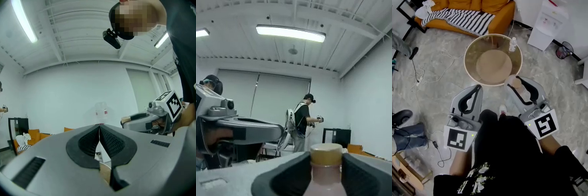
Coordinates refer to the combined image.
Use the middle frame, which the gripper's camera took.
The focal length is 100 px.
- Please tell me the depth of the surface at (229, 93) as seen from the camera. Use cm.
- 376 cm, roughly.
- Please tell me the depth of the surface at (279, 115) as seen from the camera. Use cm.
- 351 cm, roughly.
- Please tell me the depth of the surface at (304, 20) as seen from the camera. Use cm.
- 177 cm, roughly.
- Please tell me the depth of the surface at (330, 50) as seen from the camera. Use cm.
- 245 cm, roughly.
